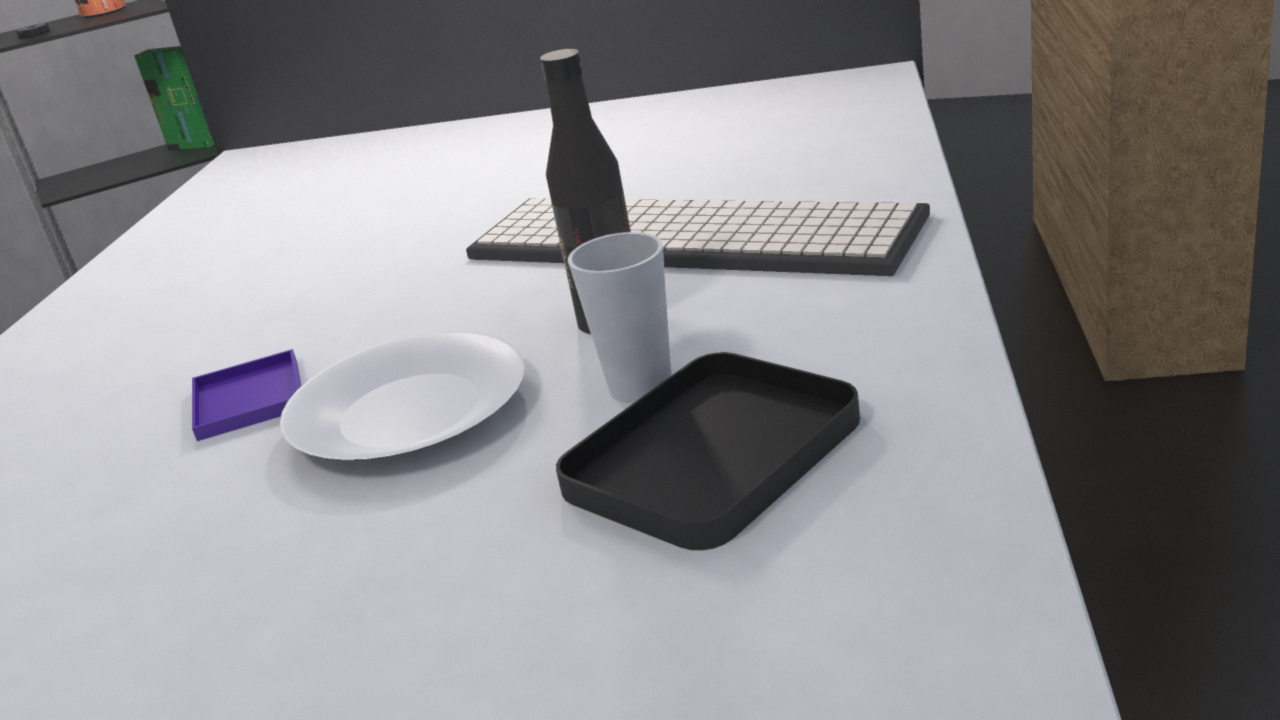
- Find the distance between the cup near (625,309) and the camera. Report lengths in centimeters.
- 86.6 centimeters or so.
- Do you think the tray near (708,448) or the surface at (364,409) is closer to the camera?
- The tray near (708,448) is in front.
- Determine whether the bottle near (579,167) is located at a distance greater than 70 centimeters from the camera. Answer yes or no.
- yes
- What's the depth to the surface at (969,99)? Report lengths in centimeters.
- Approximately 394.5 centimeters.
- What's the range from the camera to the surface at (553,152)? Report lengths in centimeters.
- It's about 96.2 centimeters away.
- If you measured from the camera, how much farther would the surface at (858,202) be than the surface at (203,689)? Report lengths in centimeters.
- Depth difference is 44.3 centimeters.
